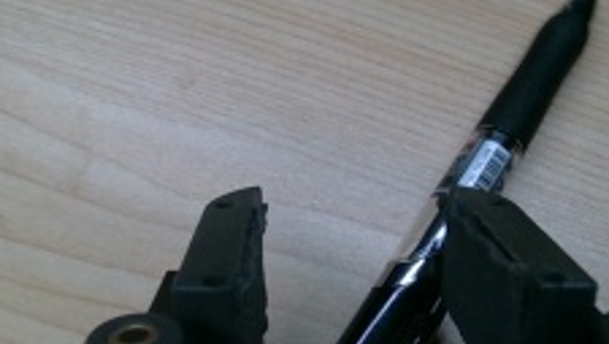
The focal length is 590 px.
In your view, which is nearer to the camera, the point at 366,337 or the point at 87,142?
the point at 366,337

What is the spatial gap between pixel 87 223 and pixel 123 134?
0.075ft

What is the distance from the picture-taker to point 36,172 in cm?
13.2

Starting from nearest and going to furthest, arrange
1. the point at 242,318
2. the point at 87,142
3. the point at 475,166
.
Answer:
the point at 242,318 → the point at 475,166 → the point at 87,142

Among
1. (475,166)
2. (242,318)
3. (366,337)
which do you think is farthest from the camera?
(475,166)

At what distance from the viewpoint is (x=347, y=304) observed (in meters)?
0.12

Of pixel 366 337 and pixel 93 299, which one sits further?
pixel 93 299

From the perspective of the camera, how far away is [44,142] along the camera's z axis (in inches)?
5.36

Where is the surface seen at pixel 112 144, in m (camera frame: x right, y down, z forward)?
(-0.044, -0.006, 0.135)

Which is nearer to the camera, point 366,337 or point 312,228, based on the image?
point 366,337

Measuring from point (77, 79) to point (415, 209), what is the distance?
0.09m

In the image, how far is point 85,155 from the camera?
134 millimetres

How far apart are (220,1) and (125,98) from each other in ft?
0.12

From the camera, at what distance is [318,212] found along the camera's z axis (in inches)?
4.99

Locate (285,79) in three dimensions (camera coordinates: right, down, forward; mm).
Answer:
(-5, -22, 143)

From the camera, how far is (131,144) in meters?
0.14

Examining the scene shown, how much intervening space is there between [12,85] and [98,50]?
0.073 feet

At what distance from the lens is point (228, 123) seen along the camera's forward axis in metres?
0.14

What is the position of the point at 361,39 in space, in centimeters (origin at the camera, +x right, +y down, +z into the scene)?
(1.4, -3.3, 14.9)

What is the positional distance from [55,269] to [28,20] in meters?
0.07

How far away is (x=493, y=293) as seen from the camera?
0.244ft

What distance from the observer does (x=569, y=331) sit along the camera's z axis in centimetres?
6.7

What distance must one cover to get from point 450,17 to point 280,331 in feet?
0.30
